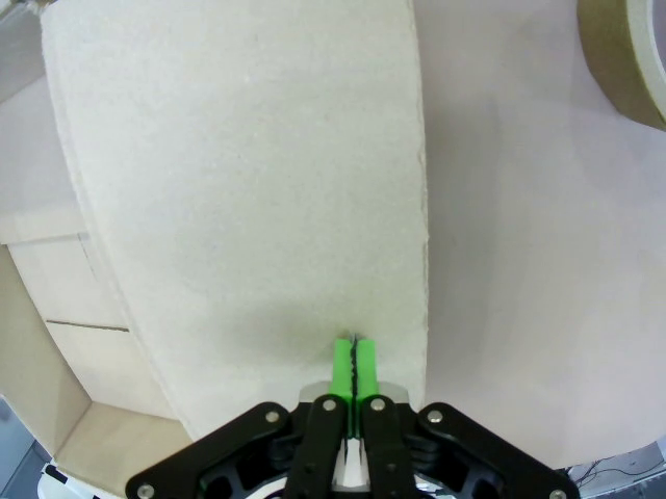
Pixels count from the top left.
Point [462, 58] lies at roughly 6.3 inches from the camera.
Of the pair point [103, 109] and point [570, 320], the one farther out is point [570, 320].
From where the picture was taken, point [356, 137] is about 4.2 inches away.
